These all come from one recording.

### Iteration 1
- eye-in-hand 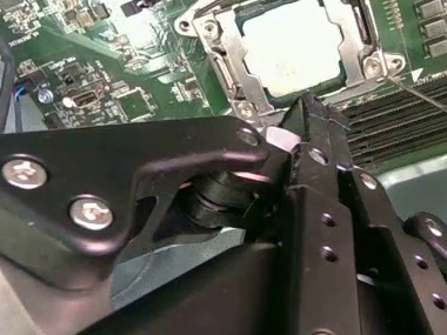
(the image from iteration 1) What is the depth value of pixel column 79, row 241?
68 mm
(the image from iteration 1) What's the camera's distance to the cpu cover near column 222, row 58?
235 mm

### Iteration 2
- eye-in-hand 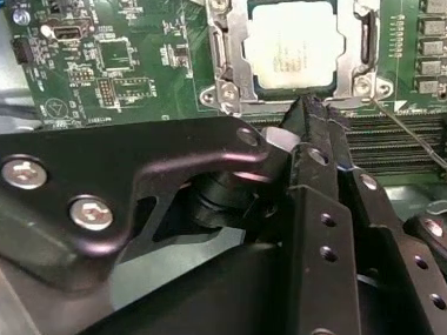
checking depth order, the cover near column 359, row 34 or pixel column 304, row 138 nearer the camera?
Pixel column 304, row 138
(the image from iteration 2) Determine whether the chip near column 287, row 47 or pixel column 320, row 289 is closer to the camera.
Pixel column 320, row 289
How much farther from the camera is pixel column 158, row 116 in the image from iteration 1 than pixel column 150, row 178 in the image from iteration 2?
175 mm
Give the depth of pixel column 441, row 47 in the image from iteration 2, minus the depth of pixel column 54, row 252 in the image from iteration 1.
148 mm
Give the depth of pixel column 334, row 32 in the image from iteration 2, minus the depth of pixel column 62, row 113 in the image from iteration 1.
-50 mm
